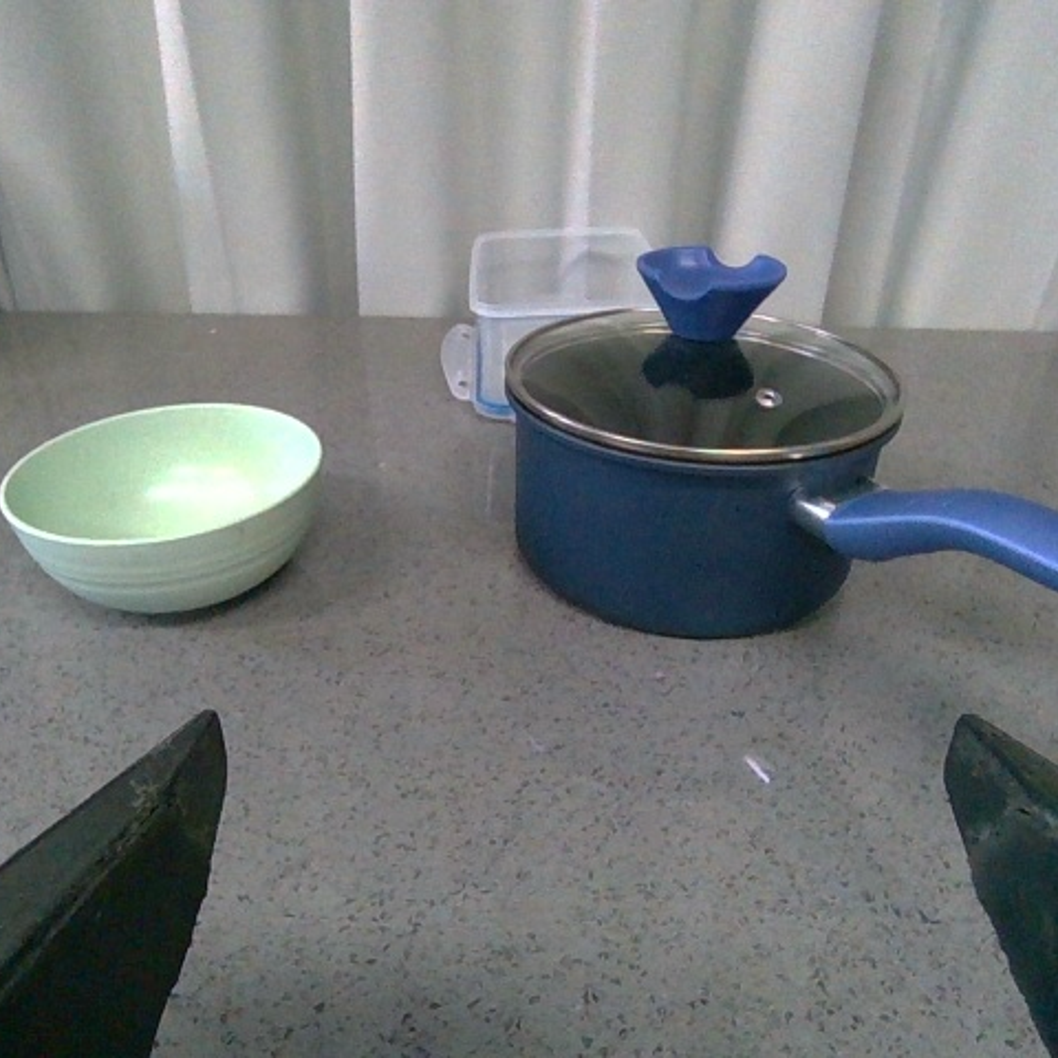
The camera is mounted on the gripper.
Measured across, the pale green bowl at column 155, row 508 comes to 12.4 cm.
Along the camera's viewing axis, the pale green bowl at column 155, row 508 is 42.9 cm out.
